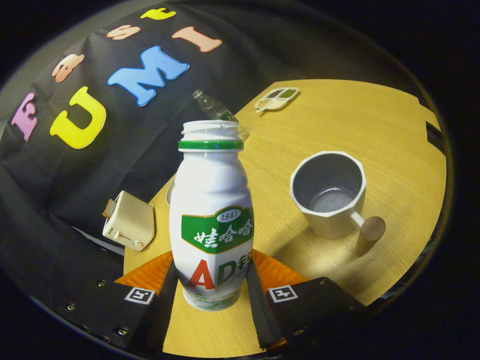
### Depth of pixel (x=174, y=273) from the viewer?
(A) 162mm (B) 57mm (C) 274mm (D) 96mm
D

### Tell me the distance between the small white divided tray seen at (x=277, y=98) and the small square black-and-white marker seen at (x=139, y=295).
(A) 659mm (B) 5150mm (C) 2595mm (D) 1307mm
A

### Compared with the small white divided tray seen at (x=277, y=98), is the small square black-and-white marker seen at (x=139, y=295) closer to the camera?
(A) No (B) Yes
B

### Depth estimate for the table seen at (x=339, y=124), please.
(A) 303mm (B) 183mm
A

